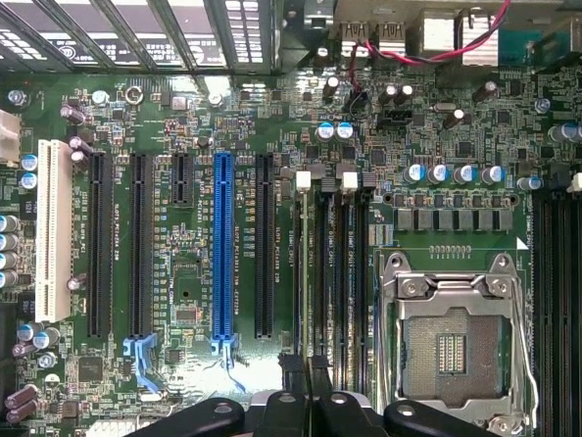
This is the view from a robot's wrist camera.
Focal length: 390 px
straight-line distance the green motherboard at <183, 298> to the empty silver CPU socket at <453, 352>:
139 mm
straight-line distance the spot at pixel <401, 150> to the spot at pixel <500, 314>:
96 mm
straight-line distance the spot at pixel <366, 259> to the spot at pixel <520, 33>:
134 mm
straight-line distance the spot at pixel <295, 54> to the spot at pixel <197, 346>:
155 mm
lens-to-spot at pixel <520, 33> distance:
190 mm
